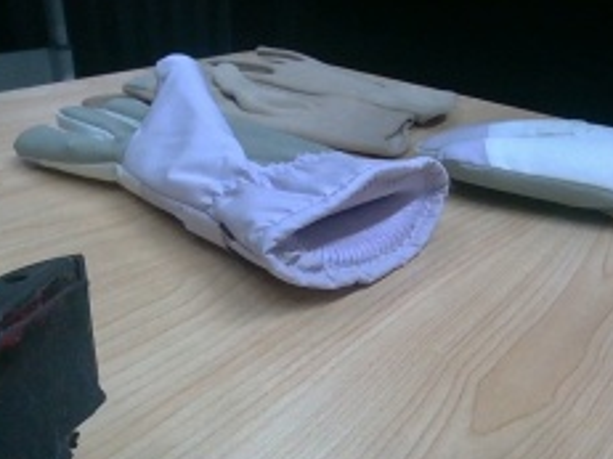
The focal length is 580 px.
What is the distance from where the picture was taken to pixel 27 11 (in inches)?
55.15

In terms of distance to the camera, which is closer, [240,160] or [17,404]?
[17,404]

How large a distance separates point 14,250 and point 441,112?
323 millimetres

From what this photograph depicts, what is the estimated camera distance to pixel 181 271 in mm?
250

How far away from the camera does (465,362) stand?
0.20 meters

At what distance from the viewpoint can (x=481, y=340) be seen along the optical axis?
0.21 meters

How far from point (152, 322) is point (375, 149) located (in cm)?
21.4

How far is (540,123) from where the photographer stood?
0.34 meters

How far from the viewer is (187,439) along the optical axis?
167 millimetres

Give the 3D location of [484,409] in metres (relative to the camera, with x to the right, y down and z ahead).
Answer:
(0.057, 0.058, 0.182)

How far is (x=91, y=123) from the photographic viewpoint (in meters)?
0.35

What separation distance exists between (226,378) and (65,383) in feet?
0.38

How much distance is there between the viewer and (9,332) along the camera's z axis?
6.7 cm

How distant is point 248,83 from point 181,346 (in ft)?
1.03

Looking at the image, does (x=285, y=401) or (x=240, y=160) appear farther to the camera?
(x=240, y=160)

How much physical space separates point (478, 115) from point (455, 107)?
0.03 m

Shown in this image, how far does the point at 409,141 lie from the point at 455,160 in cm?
10.4

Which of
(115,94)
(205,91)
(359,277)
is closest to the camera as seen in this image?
(359,277)

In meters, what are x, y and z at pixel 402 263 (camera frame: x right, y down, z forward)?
(0.043, 0.016, 0.259)

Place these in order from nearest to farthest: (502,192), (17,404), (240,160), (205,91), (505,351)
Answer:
(17,404)
(505,351)
(240,160)
(205,91)
(502,192)

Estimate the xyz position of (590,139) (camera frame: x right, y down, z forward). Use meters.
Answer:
(0.152, -0.048, 0.308)

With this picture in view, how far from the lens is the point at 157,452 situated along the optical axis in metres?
0.16

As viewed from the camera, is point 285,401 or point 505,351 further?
point 505,351
